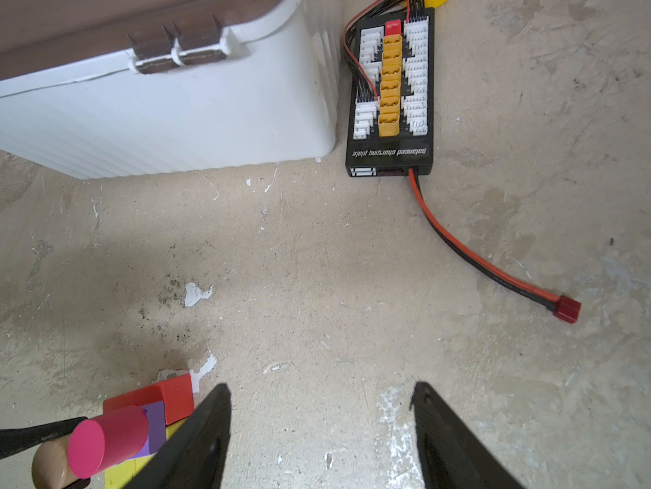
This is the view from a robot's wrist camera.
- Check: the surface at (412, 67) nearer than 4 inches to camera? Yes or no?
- no
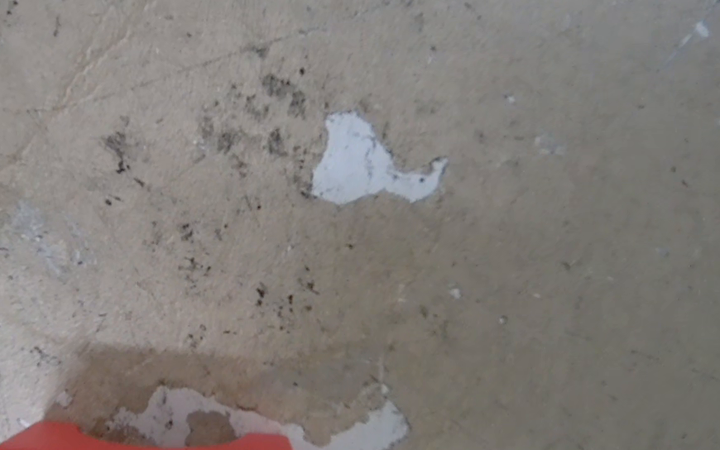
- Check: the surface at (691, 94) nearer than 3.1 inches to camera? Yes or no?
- no
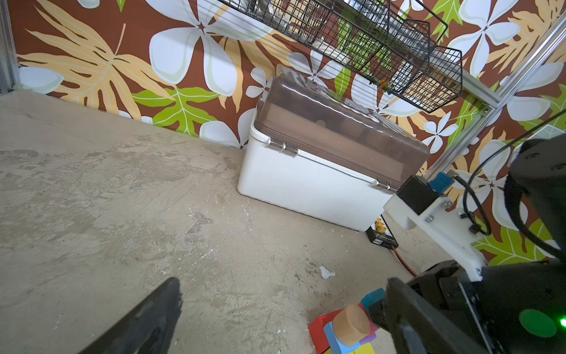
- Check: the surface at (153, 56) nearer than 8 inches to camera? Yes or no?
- no
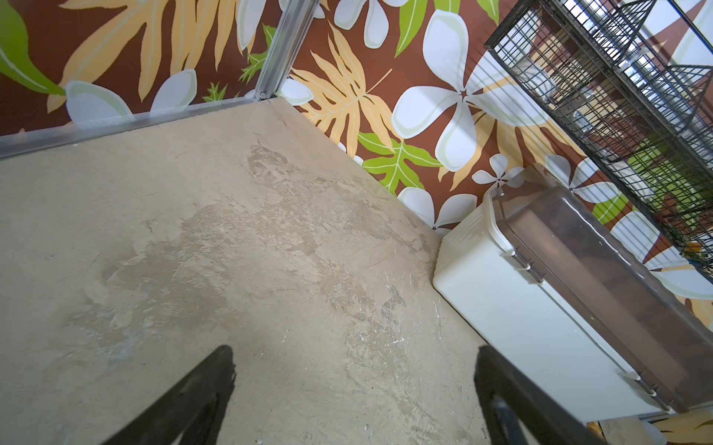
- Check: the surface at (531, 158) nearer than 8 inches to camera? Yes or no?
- no
